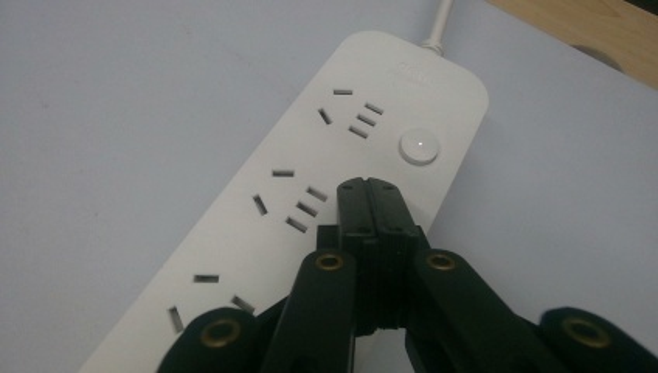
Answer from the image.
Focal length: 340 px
the round button located at x=418, y=146 or the point at x=652, y=226 nearer to camera
the round button located at x=418, y=146
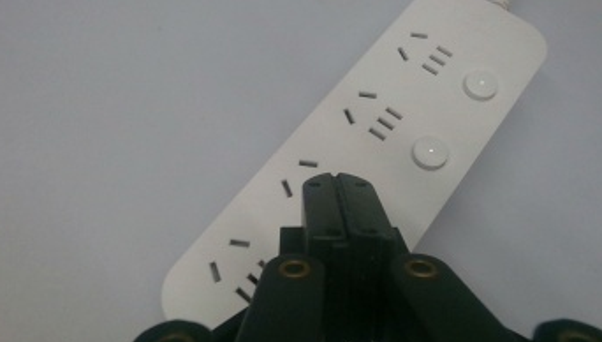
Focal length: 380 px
the strip located at x=379, y=136 or the point at x=90, y=80 nearer to camera
the strip located at x=379, y=136
